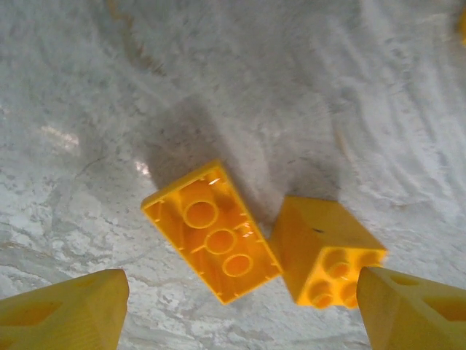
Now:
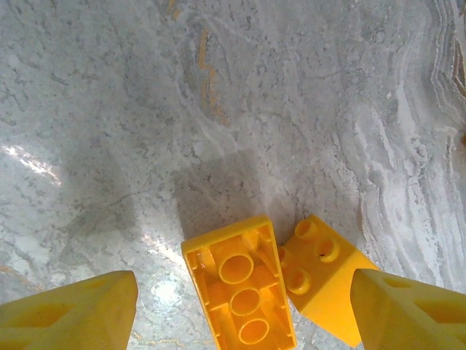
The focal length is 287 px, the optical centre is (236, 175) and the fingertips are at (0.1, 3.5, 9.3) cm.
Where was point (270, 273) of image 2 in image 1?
[238, 213]
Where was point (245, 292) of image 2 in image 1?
[217, 233]
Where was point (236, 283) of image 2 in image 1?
[204, 227]
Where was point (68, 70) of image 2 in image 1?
out of view
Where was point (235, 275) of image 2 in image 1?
[201, 220]
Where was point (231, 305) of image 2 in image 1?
[207, 246]
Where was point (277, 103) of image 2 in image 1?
[210, 38]
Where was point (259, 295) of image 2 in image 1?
[232, 235]
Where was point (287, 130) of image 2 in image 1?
[231, 65]
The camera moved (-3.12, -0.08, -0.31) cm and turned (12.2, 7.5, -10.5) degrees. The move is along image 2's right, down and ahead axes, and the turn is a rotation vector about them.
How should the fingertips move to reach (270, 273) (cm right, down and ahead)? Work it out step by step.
Same point in image 1: (238, 213)
Lens distortion: small
Corrected for the turn = (238, 213) rotated by (-12.2, -7.5, 10.5) degrees = (186, 275)
Parallax in x = 186 - 270 = -84 px
Pixels from centre = 186 - 236 = -50 px
Depth = (focal length * move right - pixels from centre * move ahead) / parallax = (287 * (-3.12) - (-50) * (-0.31)) / (-84) = (-895.44 - 15.5) / (-84) = -910.94 / (-84) = 10.8 cm
Right of the camera = (x - centre x) * depth / focal length = (270 - 236) * 10.8 / 287 = 1.3 cm
Down from the camera = (y - centre y) * depth / focal length = (273 - 175) * 10.8 / 287 = 3.7 cm
From the fingertips = (right, down, depth) - fingertips = (1.3, 3.7, 10.8) - (0.1, 3.5, 9.3) = (1.2, 0.2, 1.5) cm
If I closed now, would that point be between the fingertips? maybe
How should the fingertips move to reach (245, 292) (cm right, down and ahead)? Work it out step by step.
Same point in image 1: (217, 233)
Lens distortion: small
Corrected for the turn = (217, 233) rotated by (-12.2, -7.5, 10.5) degrees = (159, 294)
Parallax in x = 159 - 245 = -86 px
Pixels from centre = 159 - 236 = -77 px
Depth = (focal length * move right - pixels from centre * move ahead) / parallax = (287 * (-3.12) - (-77) * (-0.31)) / (-86) = (-895.44 - 23.87) / (-86) = -919.31 / (-86) = 10.7 cm
Right of the camera = (x - centre x) * depth / focal length = (245 - 236) * 10.7 / 287 = 0.3 cm
Down from the camera = (y - centre y) * depth / focal length = (292 - 175) * 10.7 / 287 = 4.4 cm
From the fingertips = (right, down, depth) - fingertips = (0.3, 4.4, 10.7) - (0.1, 3.5, 9.3) = (0.2, 0.9, 1.4) cm
If I closed now, would that point be between the fingertips? maybe
